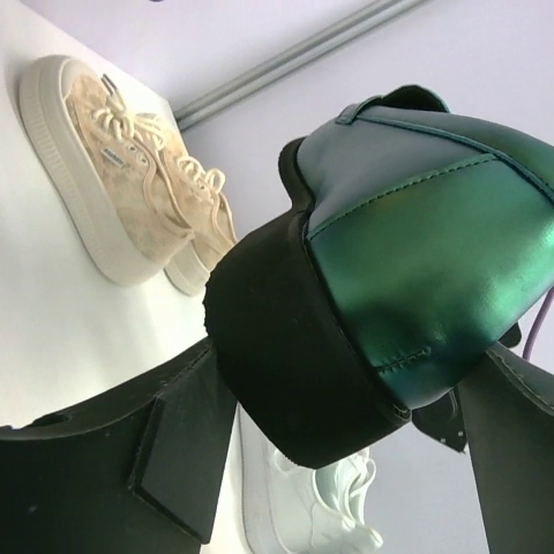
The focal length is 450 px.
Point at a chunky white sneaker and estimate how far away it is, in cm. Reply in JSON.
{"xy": [103, 164], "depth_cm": 43.7}
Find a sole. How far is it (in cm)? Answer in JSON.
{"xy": [115, 256], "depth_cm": 44.3}
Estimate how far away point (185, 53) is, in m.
0.692
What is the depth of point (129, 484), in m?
0.074
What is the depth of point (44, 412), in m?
0.332
